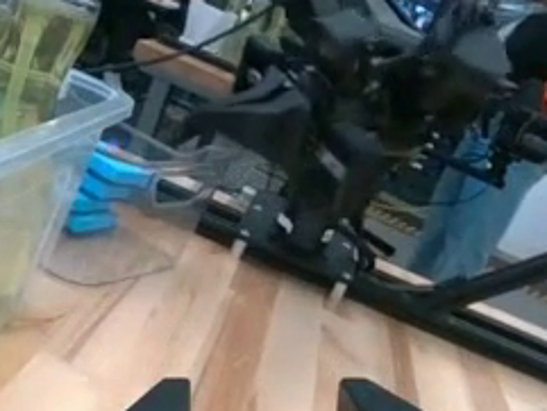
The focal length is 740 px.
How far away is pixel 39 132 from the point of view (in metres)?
0.322

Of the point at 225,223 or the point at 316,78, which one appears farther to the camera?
the point at 225,223

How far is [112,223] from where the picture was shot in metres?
0.670

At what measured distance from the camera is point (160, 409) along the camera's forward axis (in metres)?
0.090

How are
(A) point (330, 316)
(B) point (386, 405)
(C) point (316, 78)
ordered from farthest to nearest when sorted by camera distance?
1. (A) point (330, 316)
2. (C) point (316, 78)
3. (B) point (386, 405)

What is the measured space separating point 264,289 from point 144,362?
222 millimetres

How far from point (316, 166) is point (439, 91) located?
108 mm

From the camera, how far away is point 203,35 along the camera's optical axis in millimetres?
2205

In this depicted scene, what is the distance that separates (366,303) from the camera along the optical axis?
2.494 ft

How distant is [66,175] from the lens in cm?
42.1

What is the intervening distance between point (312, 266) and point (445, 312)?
146 millimetres

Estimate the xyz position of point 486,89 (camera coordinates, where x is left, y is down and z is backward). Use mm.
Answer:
(-157, -85, -579)

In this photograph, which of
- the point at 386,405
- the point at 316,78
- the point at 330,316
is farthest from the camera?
the point at 330,316

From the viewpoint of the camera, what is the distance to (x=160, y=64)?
6.801ft

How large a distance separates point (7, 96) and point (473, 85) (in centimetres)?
34.8

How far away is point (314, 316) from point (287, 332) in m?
0.064

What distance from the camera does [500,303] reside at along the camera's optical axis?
0.881m

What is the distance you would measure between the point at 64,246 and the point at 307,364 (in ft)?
0.725

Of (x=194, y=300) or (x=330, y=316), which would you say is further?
(x=330, y=316)

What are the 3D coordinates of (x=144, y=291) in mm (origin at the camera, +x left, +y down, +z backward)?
(104, 69, -580)

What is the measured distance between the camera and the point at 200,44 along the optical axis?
2150 millimetres

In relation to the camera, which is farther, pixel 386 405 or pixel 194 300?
pixel 194 300

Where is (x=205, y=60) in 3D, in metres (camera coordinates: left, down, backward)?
(0.190, -0.391, -2.052)
